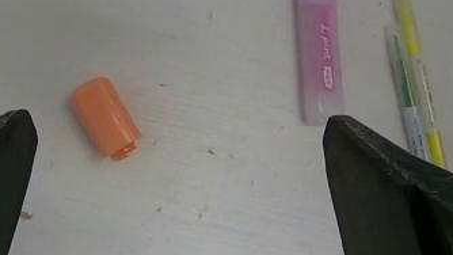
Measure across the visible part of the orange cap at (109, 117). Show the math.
Actual span: about 2.3 cm
Edge pixels: (87, 131), (125, 108)
Span in the image = sqrt((125 - 87)^2 + (131 - 108)^2) = 44 px
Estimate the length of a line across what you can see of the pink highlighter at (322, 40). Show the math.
Actual span: about 2.3 cm
Edge pixels: (298, 42), (337, 40)
Span in the image = sqrt((337 - 298)^2 + (42 - 40)^2) = 39 px
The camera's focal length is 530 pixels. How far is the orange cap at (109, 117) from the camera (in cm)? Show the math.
Distance from the camera = focal length * actual span / span in the image = 530 * 2.3 / 44 = 27.7 cm
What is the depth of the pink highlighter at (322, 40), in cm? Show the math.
Distance from the camera = focal length * actual span / span in the image = 530 * 2.3 / 39 = 31.3 cm
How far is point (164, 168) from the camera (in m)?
0.30
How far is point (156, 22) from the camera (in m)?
0.31
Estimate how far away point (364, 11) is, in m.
0.34
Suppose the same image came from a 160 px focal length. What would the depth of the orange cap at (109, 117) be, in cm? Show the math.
Distance from the camera = focal length * actual span / span in the image = 160 * 2.3 / 44 = 8.4 cm
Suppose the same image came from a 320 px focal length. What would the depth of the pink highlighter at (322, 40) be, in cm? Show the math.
Distance from the camera = focal length * actual span / span in the image = 320 * 2.3 / 39 = 18.9 cm
